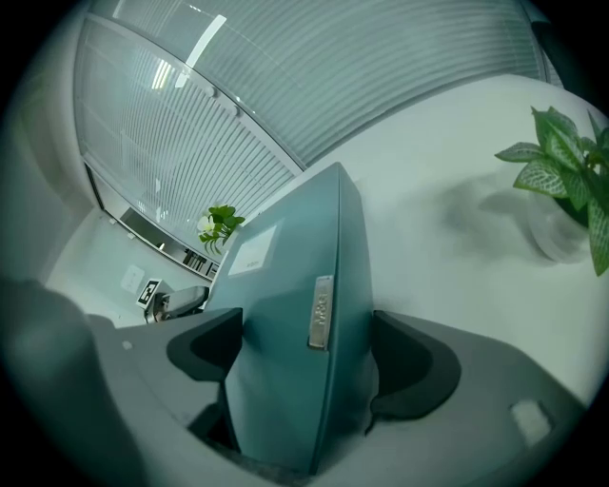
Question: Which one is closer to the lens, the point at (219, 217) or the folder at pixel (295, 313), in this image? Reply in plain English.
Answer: Comparing how far the point at (219, 217) and the folder at pixel (295, 313) are from the camera, the nearer is the folder at pixel (295, 313).

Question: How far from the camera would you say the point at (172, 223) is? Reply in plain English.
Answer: The point at (172, 223) has a depth from the camera of 773mm.

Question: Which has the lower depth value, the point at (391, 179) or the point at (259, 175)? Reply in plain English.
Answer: The nearer to the camera, of the point at (391, 179) and the point at (259, 175), is the point at (391, 179).

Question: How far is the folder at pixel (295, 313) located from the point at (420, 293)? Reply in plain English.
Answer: Taking depth into account, the folder at pixel (295, 313) and the point at (420, 293) are 93mm apart.

